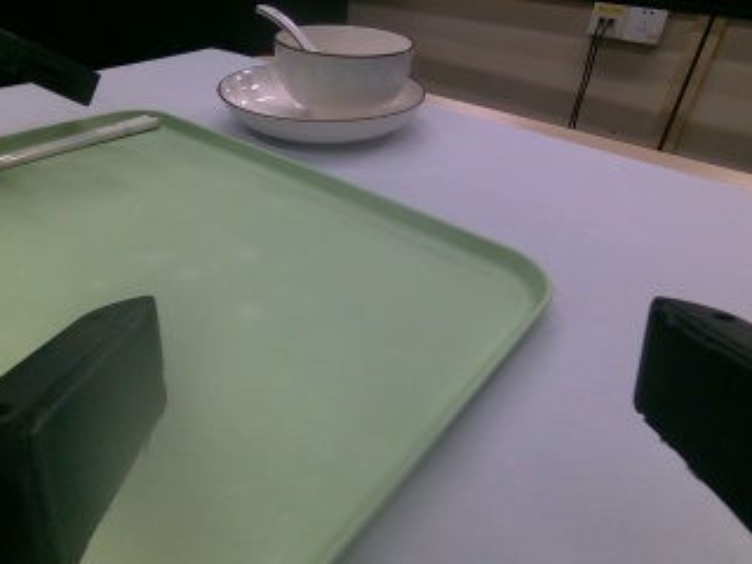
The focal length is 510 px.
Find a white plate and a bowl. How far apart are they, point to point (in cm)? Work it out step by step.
White plate: pixel (252, 92), depth ~ 47.0 cm
Bowl: pixel (341, 78), depth ~ 38.3 cm
Gap in the image plane ~ 8.7 cm
Depth gap = 47.0 - 38.3 = 8.7 cm
Total distance = sqrt(gap in the image plane**2 + depth gap**2) = sqrt(8.7**2 + 8.7**2) = 12.3 cm
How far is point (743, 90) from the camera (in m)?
1.23
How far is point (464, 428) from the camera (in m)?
0.19
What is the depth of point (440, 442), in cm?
18.8
